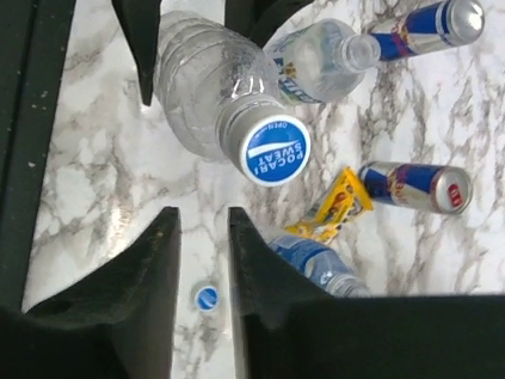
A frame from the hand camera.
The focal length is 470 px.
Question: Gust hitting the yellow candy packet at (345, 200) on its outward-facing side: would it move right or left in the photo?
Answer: Left.

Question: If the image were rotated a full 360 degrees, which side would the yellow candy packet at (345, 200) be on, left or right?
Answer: Right.

